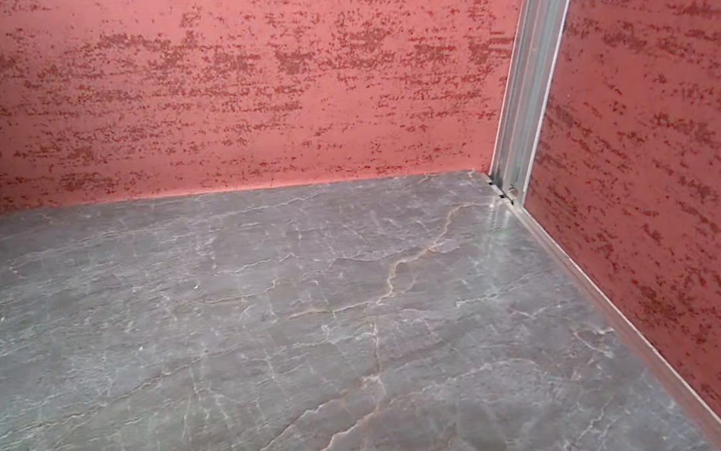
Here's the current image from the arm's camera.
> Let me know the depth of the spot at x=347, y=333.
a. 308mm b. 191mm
a. 308mm
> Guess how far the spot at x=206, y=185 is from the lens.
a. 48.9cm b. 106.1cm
a. 48.9cm
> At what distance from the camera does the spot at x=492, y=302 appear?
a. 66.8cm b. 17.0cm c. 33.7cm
c. 33.7cm
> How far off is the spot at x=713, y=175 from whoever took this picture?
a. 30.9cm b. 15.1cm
a. 30.9cm
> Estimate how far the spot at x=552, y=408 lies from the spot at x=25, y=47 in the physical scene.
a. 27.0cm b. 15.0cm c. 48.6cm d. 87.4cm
c. 48.6cm
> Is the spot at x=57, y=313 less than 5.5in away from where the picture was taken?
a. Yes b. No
b. No
